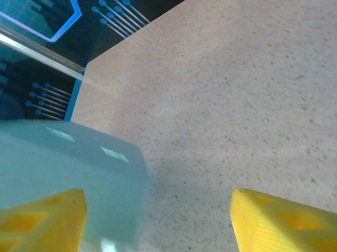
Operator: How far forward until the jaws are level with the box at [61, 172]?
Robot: around 0.030 m
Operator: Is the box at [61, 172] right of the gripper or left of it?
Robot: left
